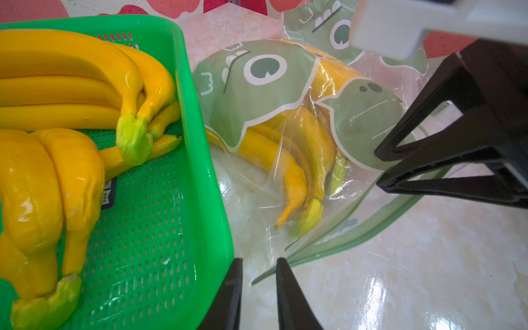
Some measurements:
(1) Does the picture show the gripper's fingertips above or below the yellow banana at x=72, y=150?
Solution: below
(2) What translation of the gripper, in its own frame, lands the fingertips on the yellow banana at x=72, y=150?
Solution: left: 16.5 cm; up: 2.4 cm; forward: 8.6 cm
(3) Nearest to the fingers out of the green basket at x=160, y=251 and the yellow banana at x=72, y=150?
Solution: the green basket
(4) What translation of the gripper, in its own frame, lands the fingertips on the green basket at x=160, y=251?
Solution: left: 10.1 cm; down: 6.9 cm; forward: 6.4 cm
